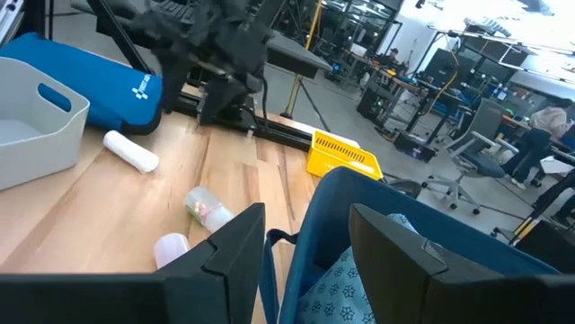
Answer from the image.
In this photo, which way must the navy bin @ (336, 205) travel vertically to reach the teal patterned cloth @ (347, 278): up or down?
down

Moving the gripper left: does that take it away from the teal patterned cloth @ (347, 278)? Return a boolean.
true

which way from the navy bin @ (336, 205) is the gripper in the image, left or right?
left

